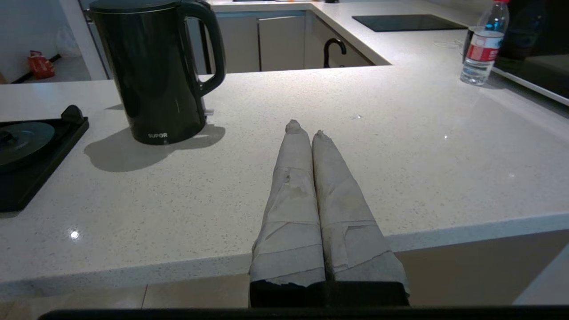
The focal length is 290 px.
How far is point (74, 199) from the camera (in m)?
0.406
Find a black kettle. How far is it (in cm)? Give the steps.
Position in the image: (153, 71)
Opposite edges: (114, 80), (222, 40)
Size in pixels = √((222 - 114)² + (80 - 40)²) = 115 px
Physical size ≈ 18.7 cm
Depth = focal length × physical size / size in pixels = 290 × 18.7 / 115 = 47.2 cm
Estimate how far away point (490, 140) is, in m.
0.527
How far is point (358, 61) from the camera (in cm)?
105.3
